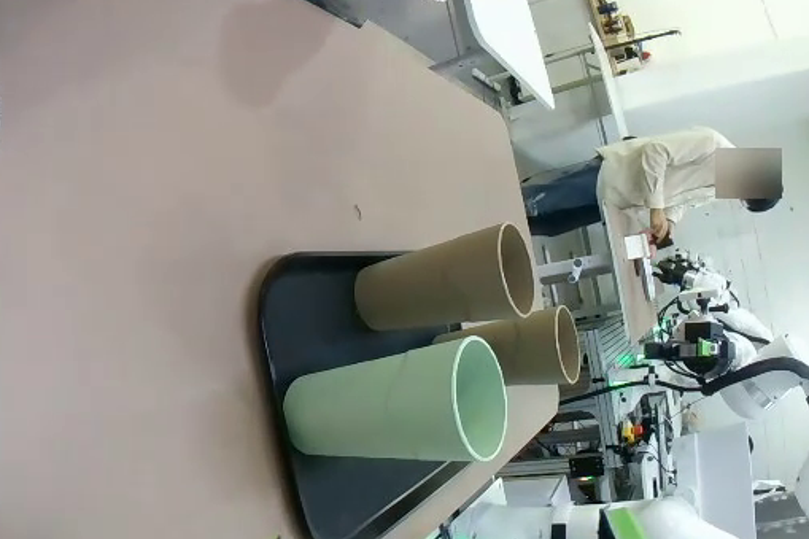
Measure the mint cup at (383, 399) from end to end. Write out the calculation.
Real span ≈ 17.0 cm
Endpoints: (285, 399), (506, 399)
Span in pixels = 506 − 285 = 221 px
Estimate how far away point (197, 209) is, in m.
0.386
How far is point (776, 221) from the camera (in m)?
4.518
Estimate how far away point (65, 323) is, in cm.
28.0
